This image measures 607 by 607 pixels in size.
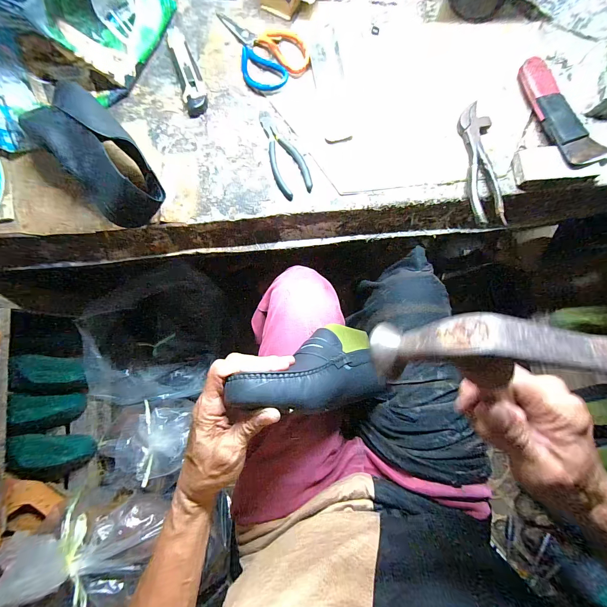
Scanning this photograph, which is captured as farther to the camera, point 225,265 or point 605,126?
point 225,265

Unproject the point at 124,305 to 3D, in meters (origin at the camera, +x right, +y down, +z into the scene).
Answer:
(-0.510, 0.006, 0.806)

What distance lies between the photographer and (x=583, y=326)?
2.078ft

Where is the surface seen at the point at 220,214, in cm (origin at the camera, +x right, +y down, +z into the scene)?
(-12.7, -13.7, 43.6)

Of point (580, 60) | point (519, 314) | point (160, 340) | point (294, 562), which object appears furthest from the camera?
point (160, 340)

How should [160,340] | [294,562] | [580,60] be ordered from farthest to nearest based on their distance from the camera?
1. [160,340]
2. [580,60]
3. [294,562]

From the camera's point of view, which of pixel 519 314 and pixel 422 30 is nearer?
pixel 422 30

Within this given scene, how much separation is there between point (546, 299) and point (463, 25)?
0.59m

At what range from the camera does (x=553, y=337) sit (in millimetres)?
145

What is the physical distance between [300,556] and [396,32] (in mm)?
739

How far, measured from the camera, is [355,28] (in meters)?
0.46

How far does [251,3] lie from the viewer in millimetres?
487

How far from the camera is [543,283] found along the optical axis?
68.4 centimetres

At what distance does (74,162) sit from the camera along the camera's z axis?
0.38 meters

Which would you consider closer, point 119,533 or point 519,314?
point 119,533

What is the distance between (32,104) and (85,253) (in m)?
0.22

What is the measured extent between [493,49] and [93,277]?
3.132ft

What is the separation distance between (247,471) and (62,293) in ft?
2.05

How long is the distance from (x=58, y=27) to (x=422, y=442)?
0.74m

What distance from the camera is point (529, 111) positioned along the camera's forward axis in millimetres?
427

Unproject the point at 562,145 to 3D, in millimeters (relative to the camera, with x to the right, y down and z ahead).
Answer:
(365, -223, 400)

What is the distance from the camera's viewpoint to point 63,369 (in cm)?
75.7

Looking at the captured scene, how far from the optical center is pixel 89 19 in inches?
15.72
